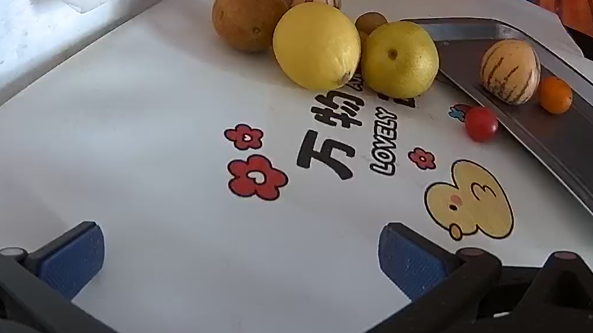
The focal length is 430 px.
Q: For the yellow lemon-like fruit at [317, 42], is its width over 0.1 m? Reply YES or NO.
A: NO
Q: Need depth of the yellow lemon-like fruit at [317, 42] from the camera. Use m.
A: 0.256 m.
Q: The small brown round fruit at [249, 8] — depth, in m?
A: About 0.282 m.
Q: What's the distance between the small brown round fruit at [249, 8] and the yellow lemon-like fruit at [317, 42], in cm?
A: My estimate is 5.6 cm.
